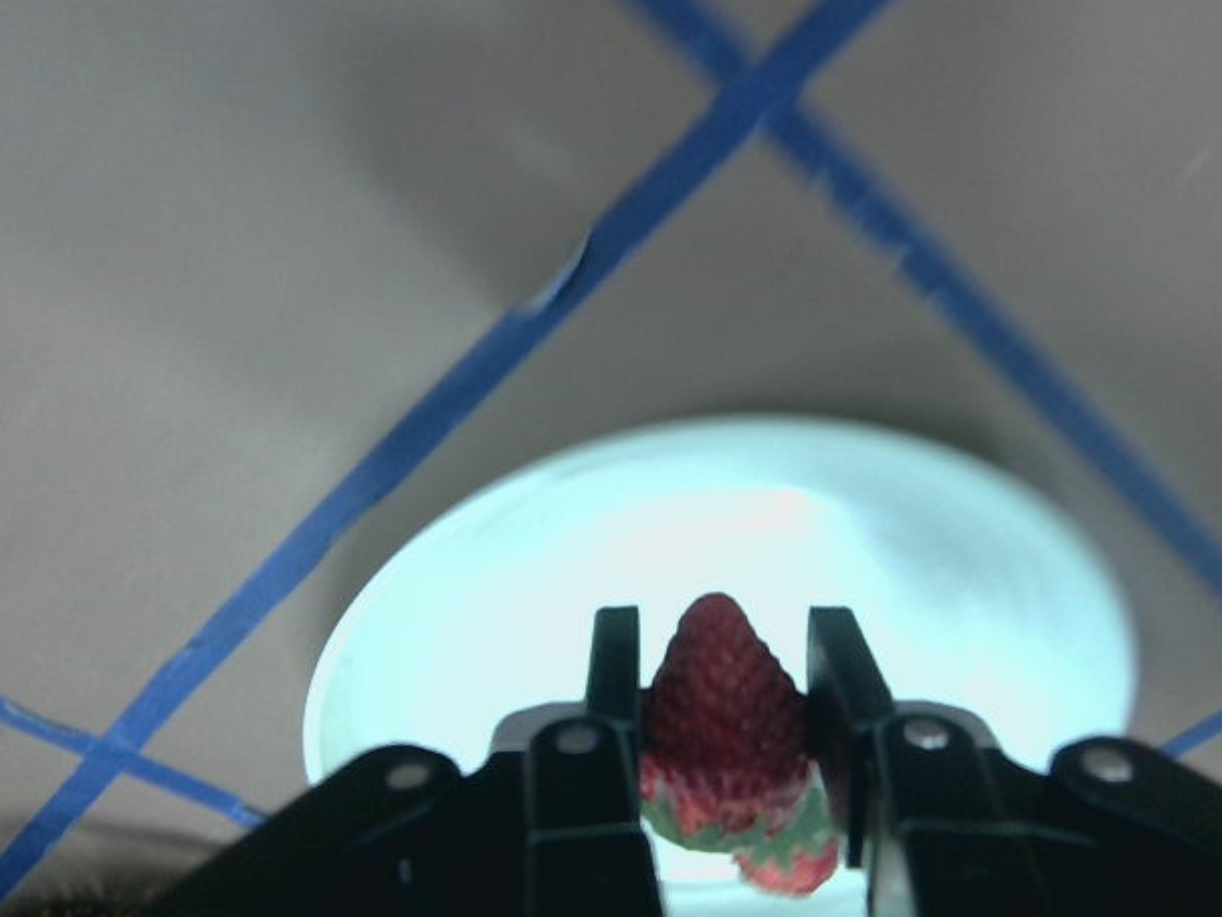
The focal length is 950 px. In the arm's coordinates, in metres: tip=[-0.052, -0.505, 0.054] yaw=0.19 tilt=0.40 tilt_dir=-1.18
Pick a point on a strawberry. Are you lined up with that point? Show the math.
Strawberry: at (728, 770)
Spot straight below the gripper: (727, 659)
Gap right in the image ≈ -0.004 m
Gap up in the image ≈ 0.003 m
Image right, in the arm's axes = (cos(yaw), sin(yaw)) = (cos(0.19), sin(0.19)) = (0.982, 0.189)
Image up, in the arm's axes = (-sin(yaw), cos(yaw)) = (-0.189, 0.982)
Move = gap right × image right + gap up × image up = -0.004 × (0.982, 0.189) + 0.003 × (-0.189, 0.982) = (-0.004, 0.002) m
New position = tip + move = (-0.052, -0.505) + (-0.004, 0.002) = (-0.056, -0.503) m
Length of the move = √((-0.004)² + 0.002²) = 0.004 m
Lined up (within 0.02 m)? 0.004 < 0.02, so yes
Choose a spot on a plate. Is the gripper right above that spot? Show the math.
Plate: at (982, 598)
Spot straight below the gripper: (727, 659)
Gap right in the image ≈ 0.068 m
Gap up in the image ≈ -0.040 m (measured parallel to the ground, though from here the point appears above the landing spot)
Image right, in the arm's axes = (cos(yaw), sin(yaw)) = (cos(0.19), sin(0.19)) = (0.982, 0.189)
Image up, in the arm's axes = (-sin(yaw), cos(yaw)) = (-0.189, 0.982)
Move = gap right × image right + gap up × image up = 0.068 × (0.982, 0.189) + (-0.040) × (-0.189, 0.982) = (0.074, -0.026) m
New position = tip + move = (-0.052, -0.505) + (0.074, -0.026) = (0.022, -0.531) m
Length of the move = √(0.074² + (-0.026)²) = 0.078 m
Lined up (within 0.02 m)? 0.078 ≥ 0.02, so no
